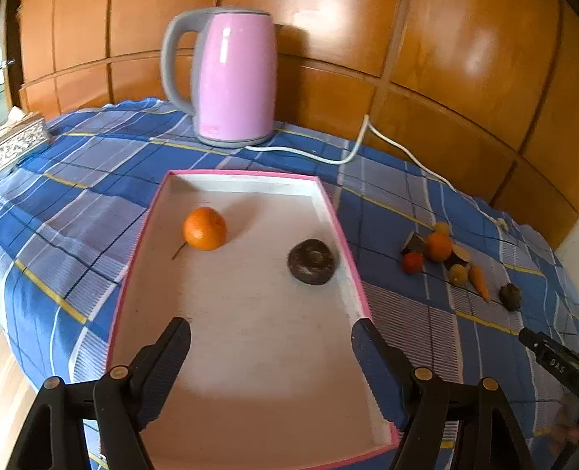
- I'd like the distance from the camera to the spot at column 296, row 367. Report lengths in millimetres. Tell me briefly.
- 173 mm.
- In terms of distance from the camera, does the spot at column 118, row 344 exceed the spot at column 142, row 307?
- Nope.
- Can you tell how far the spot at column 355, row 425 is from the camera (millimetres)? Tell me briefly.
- Estimated at 144 mm.
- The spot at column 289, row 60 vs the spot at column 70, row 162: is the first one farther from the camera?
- Yep.
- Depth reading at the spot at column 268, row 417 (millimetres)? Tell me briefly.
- I'd estimate 141 mm.
